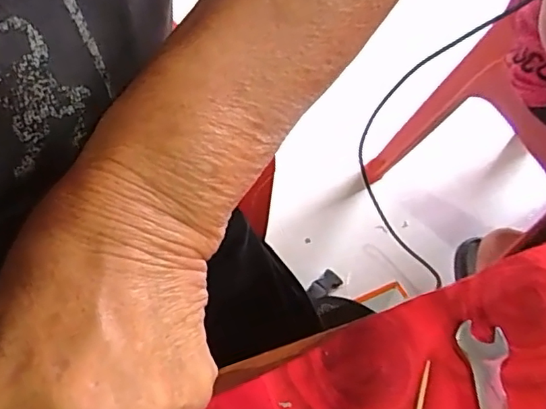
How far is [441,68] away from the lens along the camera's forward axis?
0.809 meters

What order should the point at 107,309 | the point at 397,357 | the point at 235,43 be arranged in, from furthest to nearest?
1. the point at 397,357
2. the point at 235,43
3. the point at 107,309

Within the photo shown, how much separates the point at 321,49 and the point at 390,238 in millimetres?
717

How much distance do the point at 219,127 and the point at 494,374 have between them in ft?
0.606

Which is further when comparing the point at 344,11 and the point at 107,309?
the point at 344,11

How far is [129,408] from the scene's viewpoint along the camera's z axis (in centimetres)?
13.7

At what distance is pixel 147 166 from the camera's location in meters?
0.159

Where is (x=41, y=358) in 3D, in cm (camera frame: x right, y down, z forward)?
(-6.7, 4.4, 13.3)

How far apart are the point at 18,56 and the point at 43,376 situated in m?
0.098

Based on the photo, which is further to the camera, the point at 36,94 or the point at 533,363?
the point at 533,363

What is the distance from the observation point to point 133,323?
5.82 inches

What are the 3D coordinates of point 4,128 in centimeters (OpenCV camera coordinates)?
(-8.9, -2.5, 15.6)

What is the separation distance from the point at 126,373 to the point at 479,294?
0.655 ft

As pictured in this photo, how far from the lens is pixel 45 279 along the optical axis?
0.145m

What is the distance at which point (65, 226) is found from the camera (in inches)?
5.90

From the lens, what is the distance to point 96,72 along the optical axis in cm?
17.6

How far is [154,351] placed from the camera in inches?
5.88

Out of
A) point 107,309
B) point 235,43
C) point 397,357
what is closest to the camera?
point 107,309

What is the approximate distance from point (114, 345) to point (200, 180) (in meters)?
0.059

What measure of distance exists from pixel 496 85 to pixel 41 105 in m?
0.621

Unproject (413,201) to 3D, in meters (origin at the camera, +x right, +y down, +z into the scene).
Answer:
(0.222, 0.000, 0.937)

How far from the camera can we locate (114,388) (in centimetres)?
13.7

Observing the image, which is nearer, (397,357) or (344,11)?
(344,11)
